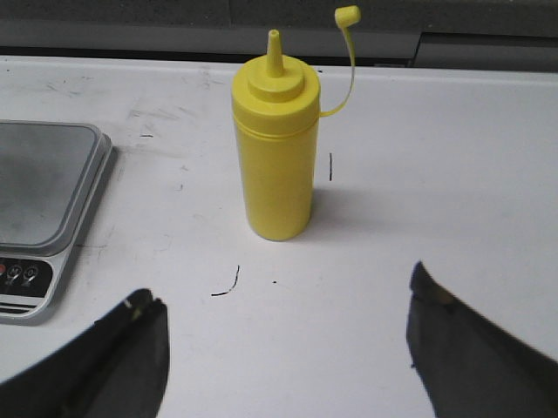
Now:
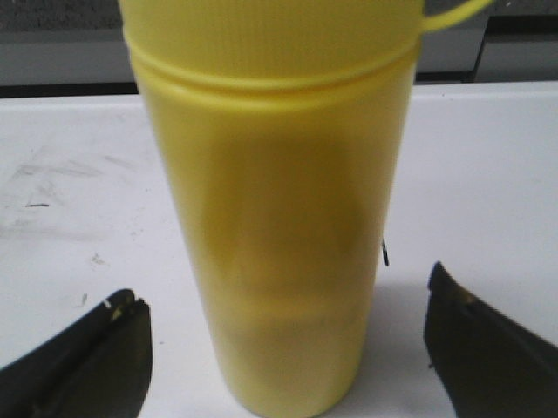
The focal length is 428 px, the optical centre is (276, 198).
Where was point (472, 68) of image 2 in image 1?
[412, 56]
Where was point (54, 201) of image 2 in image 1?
[155, 134]
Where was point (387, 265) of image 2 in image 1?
[330, 180]
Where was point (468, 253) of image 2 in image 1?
[372, 177]
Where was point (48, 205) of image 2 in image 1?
[152, 136]
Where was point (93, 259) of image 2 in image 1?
[182, 168]
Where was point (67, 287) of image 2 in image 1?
[171, 181]
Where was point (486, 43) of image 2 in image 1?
[422, 43]
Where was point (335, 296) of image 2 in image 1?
[292, 190]
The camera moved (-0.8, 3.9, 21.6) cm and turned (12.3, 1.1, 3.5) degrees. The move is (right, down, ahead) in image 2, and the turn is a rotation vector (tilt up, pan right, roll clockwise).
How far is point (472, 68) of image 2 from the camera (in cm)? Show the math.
In image 1: (412, 56)
Lens distortion: small
Without the rotation = (412, 56) rotated by (-12.3, -1.1, -3.5) degrees = (391, 146)
Disparity in x = 391 − 472 = -81 px
Pixels from centre = 391 − 276 = 115 px
Depth = (focal length × move right − pixels from centre × move ahead) / disparity = (428 × (-0.8) − 115 × 21.6) / (-81) = (-342.4 − 2484) / (-81) = -2826.4 / (-81) = 34.9 cm
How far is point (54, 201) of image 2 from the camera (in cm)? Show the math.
In image 1: (155, 134)
Lens distortion: small
Without the rotation = (155, 134) rotated by (-12.3, -1.1, -3.5) degrees = (146, 234)
Disparity in x = 146 − 54 = 92 px
Pixels from centre = 146 − 276 = -130 px
Depth = (focal length × move right − pixels from centre × move ahead) / disparity = (428 × (-0.8) − (-130) × 21.6) / 92 = (-342.4 − (-2808)) / 92 = 2465.6 / 92 = 26.8 cm
